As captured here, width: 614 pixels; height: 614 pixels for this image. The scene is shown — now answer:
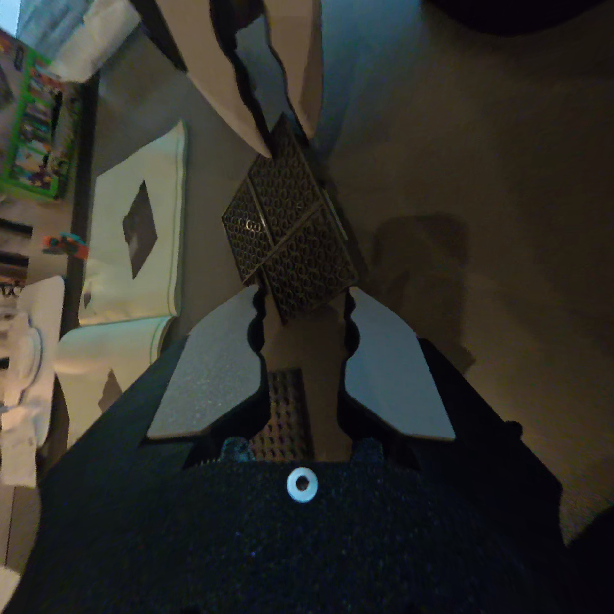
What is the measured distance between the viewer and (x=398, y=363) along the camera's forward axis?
82mm

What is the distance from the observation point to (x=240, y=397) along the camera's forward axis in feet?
0.229

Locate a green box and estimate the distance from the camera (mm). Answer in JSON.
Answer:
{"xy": [30, 126], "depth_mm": 359}

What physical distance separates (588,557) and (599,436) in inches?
1.82

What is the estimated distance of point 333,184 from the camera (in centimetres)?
17.9

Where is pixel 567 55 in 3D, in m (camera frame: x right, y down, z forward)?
(0.127, -0.123, 0.126)

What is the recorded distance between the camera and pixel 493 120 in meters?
0.138

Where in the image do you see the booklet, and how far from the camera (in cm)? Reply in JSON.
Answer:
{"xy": [139, 216], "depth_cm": 28.3}

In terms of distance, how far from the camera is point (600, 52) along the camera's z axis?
120 mm

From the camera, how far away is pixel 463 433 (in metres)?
0.062

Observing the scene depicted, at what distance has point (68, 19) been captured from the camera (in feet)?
8.480

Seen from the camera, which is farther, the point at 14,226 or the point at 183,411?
the point at 14,226

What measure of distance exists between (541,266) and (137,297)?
318 millimetres

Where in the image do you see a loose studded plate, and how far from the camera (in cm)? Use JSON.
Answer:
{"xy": [287, 415], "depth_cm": 17.3}

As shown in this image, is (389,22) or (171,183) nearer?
(389,22)

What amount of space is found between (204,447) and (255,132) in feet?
0.516

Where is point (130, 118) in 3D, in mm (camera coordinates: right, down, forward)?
(-220, -235, 321)

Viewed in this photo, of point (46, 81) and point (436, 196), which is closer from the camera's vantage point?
point (436, 196)

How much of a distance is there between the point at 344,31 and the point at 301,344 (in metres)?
0.228

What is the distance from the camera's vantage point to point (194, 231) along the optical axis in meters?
0.242

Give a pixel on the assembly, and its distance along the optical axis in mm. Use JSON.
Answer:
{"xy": [289, 232], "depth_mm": 155}
